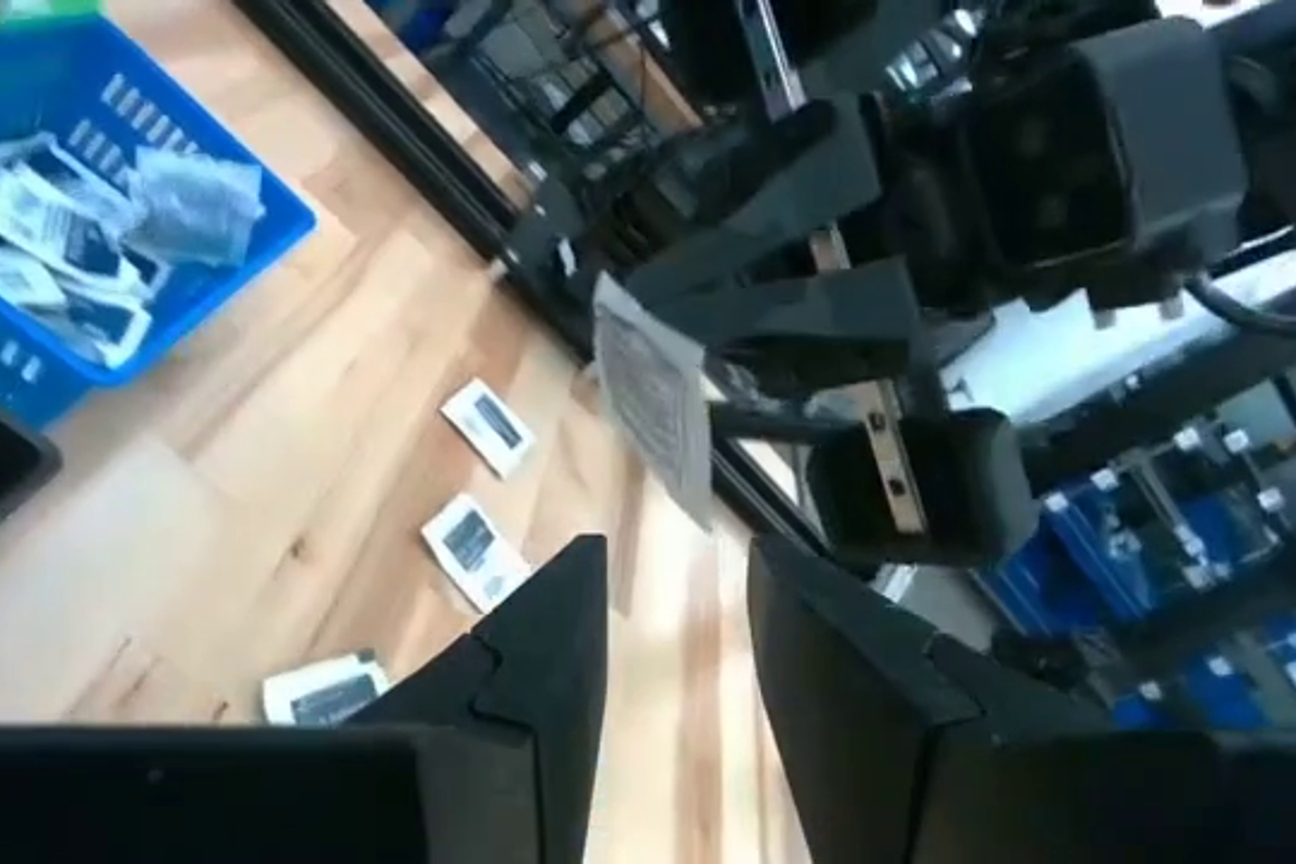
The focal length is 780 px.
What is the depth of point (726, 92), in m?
0.227
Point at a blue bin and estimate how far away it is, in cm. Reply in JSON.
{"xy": [61, 80], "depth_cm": 30.6}
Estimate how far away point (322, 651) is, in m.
0.297
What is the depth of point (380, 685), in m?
0.306
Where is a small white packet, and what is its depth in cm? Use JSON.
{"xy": [476, 411], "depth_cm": 46.1}
